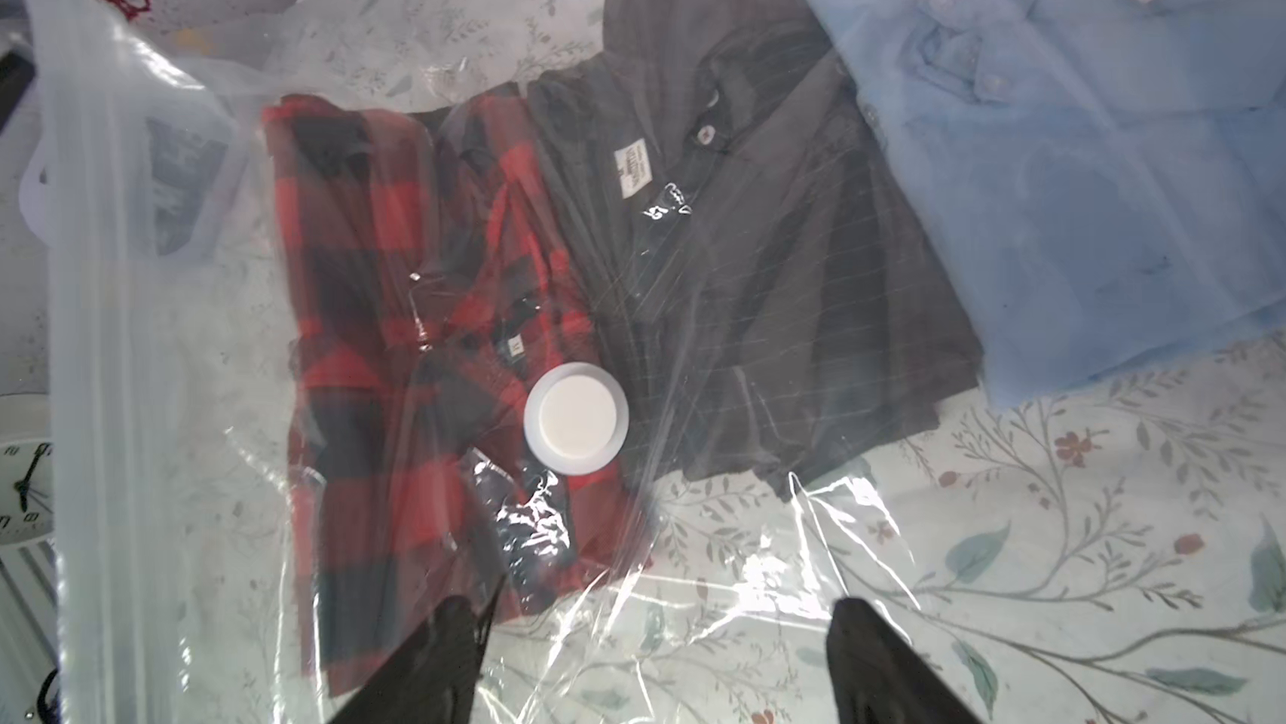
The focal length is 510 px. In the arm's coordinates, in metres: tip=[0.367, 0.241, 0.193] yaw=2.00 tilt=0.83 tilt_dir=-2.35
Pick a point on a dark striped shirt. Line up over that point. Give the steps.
Dark striped shirt: pixel (782, 274)
Spot straight below the gripper: (785, 556)
Error right in the picture ≈ 0.009 m
Error up in the picture ≈ 0.133 m
Picture right, in the arm's axes = (cos(yaw), sin(yaw)) = (cos(2.00), sin(2.00)) = (-0.416, 0.909)
Picture up, in the arm's axes = (-sin(yaw), cos(yaw)) = (-0.909, -0.416)
Move = error right × picture right + error up × picture up = 0.009 × (-0.416, 0.909) + 0.133 × (-0.909, -0.416) = (-0.125, -0.047) m
Goal = tip + move = (0.367, 0.241) + (-0.125, -0.047) = (0.242, 0.194) m
Length of the move = √((-0.125)² + (-0.047)²) = 0.134 m
Lined up to begin with (within 0.02 m)? 0.134 ≥ 0.02, so no
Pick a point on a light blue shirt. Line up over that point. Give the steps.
Light blue shirt: pixel (1111, 172)
Spot straight below the gripper: (785, 556)
Error right in the picture ≈ 0.161 m
Error up in the picture ≈ 0.163 m
Picture right, in the arm's axes = (cos(yaw), sin(yaw)) = (cos(2.00), sin(2.00)) = (-0.416, 0.909)
Picture up, in the arm's axes = (-sin(yaw), cos(yaw)) = (-0.909, -0.416)
Move = error right × picture right + error up × picture up = 0.161 × (-0.416, 0.909) + 0.163 × (-0.909, -0.416) = (-0.215, 0.079) m
Goal = tip + move = (0.367, 0.241) + (-0.215, 0.079) = (0.152, 0.320) m
Length of the move = √((-0.215)² + 0.079²) = 0.229 m
Lined up to begin with (within 0.02 m)? 0.229 ≥ 0.02, so no
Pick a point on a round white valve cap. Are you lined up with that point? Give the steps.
Round white valve cap: pixel (576, 416)
Spot straight below the gripper: (785, 556)
Error right in the picture ≈ -0.093 m
Error up in the picture ≈ 0.062 m
Picture right, in the arm's axes = (cos(yaw), sin(yaw)) = (cos(2.00), sin(2.00)) = (-0.416, 0.909)
Picture up, in the arm's axes = (-sin(yaw), cos(yaw)) = (-0.909, -0.416)
Move = error right × picture right + error up × picture up = -0.093 × (-0.416, 0.909) + 0.062 × (-0.909, -0.416) = (-0.018, -0.110) m
Goal = tip + move = (0.367, 0.241) + (-0.018, -0.110) = (0.349, 0.131) m
Length of the move = √((-0.018)² + (-0.110)²) = 0.111 m
Lined up (within 0.02 m)? 0.111 ≥ 0.02, so no
